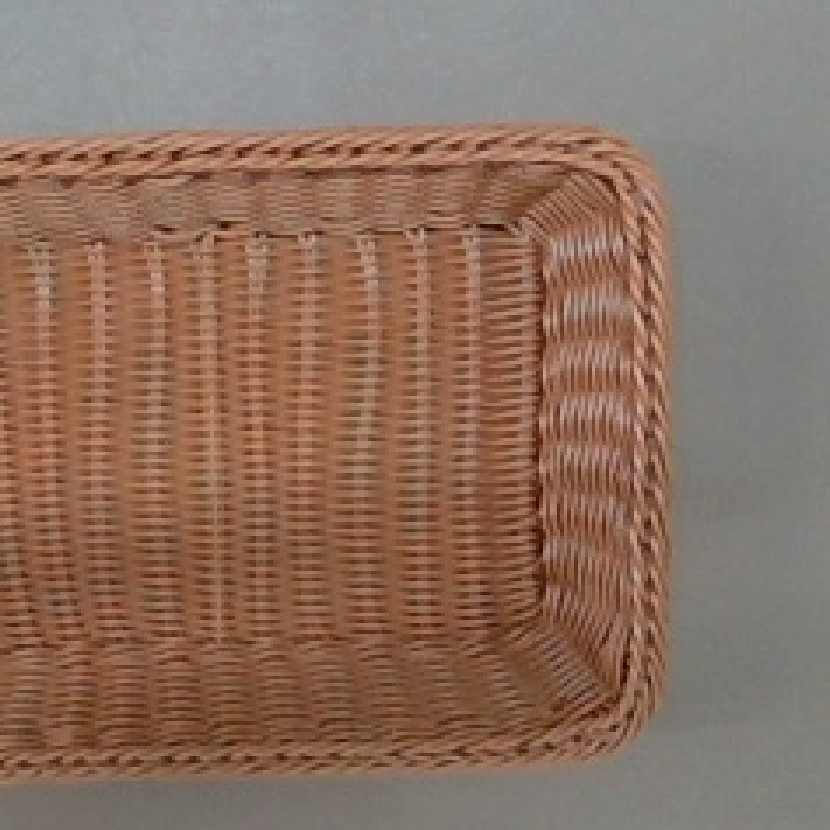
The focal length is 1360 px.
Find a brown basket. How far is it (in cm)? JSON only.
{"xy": [183, 453], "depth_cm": 56.5}
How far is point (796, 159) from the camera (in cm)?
55.3
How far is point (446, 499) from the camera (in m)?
0.571
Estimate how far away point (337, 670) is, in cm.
56.1
